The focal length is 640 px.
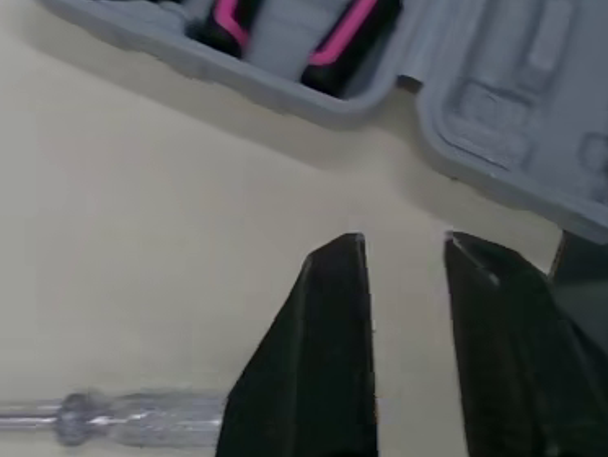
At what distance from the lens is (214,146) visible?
188 millimetres

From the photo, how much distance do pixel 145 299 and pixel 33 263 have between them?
0.108ft

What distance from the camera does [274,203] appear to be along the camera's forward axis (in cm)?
18.5

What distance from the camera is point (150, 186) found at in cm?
18.7

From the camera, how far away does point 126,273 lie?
0.595ft

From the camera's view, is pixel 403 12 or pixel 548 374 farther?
pixel 403 12

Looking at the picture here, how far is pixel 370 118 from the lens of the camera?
0.605ft

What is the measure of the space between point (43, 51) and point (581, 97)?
0.16 metres

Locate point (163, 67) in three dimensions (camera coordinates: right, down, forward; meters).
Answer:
(-0.042, -0.048, 0.192)

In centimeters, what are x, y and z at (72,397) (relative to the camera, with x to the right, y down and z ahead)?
(-6.0, 4.4, 17.5)

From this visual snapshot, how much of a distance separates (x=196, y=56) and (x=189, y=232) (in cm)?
4.9

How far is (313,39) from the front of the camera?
7.48 inches

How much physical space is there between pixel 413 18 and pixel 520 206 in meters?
0.06

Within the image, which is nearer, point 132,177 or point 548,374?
point 548,374

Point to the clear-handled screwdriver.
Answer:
(74, 415)

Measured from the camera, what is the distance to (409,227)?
0.18m

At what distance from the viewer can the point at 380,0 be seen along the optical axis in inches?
7.07
